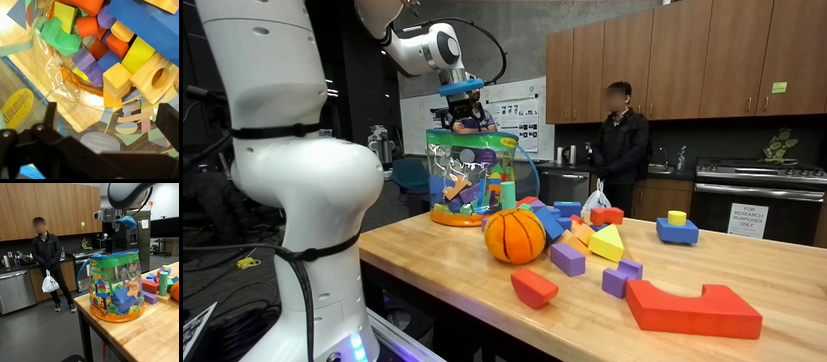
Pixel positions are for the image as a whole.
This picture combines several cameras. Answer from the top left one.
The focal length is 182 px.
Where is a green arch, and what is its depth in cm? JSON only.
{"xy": [64, 42], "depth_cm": 37.4}
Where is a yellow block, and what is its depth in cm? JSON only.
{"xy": [138, 55], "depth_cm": 30.3}
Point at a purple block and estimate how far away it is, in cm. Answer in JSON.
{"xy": [86, 62], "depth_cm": 35.2}
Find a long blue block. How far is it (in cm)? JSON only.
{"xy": [163, 34], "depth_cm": 25.1}
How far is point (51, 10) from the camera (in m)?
0.365
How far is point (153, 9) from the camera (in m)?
0.255
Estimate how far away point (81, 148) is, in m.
0.088
